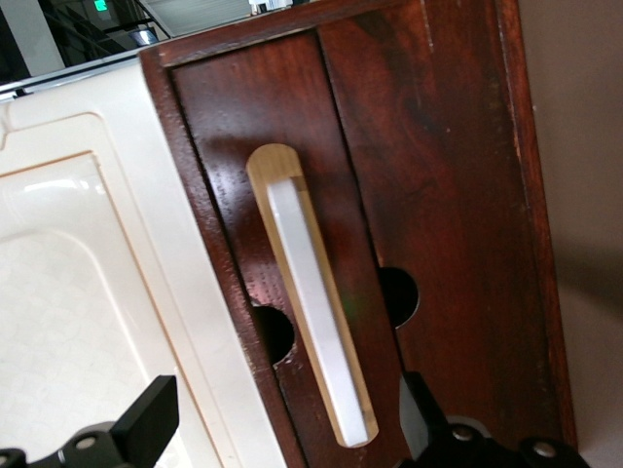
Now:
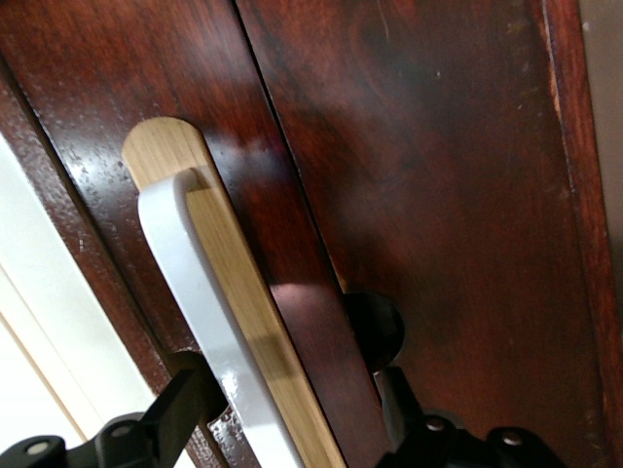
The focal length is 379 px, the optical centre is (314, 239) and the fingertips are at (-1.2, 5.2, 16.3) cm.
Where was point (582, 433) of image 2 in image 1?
[535, 379]
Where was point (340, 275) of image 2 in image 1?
[379, 254]
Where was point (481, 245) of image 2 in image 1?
[470, 239]
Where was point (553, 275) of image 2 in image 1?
[516, 263]
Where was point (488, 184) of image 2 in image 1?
[476, 199]
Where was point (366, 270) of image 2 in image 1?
[396, 252]
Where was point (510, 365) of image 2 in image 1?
[487, 325]
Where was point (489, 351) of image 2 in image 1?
[474, 314]
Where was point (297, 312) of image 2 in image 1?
[346, 280]
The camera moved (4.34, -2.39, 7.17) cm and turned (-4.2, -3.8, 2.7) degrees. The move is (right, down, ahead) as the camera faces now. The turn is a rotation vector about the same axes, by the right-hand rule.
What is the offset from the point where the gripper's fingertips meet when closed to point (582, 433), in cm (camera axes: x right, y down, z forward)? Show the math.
Same point in image 1: (535, 379)
Lens distortion: small
With the camera's turn undone = (535, 379) rotated by (4.2, 3.8, -2.7) degrees = (570, 342)
Parallax in y = 342 - 433 = -91 px
Pixels from centre = 342 - 239 = 103 px
Depth = (focal length * move down - pixels from centre * move ahead) / parallax = (379 * (-2.39) - 103 * 7.17) / (-91) = (-905.81 - 738.51) / (-91) = -1644.32 / (-91) = 18.1 cm
Right of the camera = (x - centre x) * depth / focal length = (582 - 314) * 18.1 / 379 = 12.8 cm
Down from the camera = (y - centre y) * depth / focal length = (433 - 239) * 18.1 / 379 = 9.3 cm
Offset = (right, down, depth) - fingertips = (12.8, 9.3, 18.1) - (-1.2, 5.2, 16.3) = (14.0, 4.1, 1.8) cm
Between the fingers? no
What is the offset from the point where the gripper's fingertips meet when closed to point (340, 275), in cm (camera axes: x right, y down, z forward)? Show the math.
Same point in image 1: (379, 254)
Lens distortion: small
With the camera's turn undone = (379, 254) rotated by (4.2, 3.8, -2.7) degrees = (405, 222)
Parallax in x = 405 - 340 = 65 px
Pixels from centre = 405 - 314 = 91 px
Depth = (focal length * move right - pixels from centre * move ahead) / parallax = (379 * 4.34 - 91 * 7.17) / 65 = (1644.86 - 652.47) / 65 = 992.39 / 65 = 15.3 cm
Right of the camera = (x - centre x) * depth / focal length = (340 - 314) * 15.3 / 379 = 1.0 cm
Down from the camera = (y - centre y) * depth / focal length = (275 - 239) * 15.3 / 379 = 1.5 cm
Offset = (right, down, depth) - fingertips = (1.0, 1.5, 15.3) - (-1.2, 5.2, 16.3) = (2.2, -3.7, -1.0) cm
Between the fingers? no
